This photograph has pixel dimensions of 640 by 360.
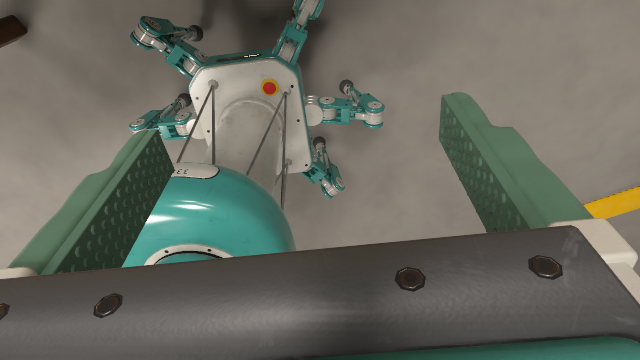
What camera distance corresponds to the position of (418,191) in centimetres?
154.4

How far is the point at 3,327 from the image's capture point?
2.45 inches

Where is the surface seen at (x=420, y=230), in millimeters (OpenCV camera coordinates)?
(449, 226, 1675)

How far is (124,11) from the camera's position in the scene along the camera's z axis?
44.52 inches

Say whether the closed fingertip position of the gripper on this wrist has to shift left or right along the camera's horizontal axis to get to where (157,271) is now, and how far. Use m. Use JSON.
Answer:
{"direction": "left", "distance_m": 0.021}

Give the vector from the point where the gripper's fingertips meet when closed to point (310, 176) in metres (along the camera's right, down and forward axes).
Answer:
(-0.022, 0.007, 1.046)

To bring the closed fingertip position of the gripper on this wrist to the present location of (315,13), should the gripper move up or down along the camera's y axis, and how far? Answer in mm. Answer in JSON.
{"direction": "up", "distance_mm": 382}

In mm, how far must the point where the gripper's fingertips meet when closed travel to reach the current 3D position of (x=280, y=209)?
466

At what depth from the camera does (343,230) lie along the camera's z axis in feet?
5.49

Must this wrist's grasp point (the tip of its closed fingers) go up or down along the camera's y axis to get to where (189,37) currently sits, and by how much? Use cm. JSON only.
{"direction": "up", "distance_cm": 39.6}

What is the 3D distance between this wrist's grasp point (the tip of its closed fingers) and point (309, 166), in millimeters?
980

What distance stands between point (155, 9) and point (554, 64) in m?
1.28

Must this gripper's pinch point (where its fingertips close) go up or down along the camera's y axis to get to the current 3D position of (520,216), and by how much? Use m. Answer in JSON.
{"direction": "down", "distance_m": 0.027}

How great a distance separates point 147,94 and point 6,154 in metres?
0.65

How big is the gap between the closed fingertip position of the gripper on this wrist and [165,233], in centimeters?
43.6

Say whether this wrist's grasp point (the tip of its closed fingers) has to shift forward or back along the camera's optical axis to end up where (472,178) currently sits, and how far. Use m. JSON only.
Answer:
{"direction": "back", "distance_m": 0.035}

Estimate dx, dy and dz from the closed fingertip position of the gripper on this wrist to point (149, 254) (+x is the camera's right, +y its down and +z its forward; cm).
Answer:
(-24.0, 12.7, 39.5)

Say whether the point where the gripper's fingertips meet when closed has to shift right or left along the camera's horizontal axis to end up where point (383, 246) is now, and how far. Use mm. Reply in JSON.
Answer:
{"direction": "right", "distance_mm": 19}

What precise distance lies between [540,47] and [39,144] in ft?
5.87

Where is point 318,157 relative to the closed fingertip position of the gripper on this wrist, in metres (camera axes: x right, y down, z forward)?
(0.003, -0.061, 1.173)
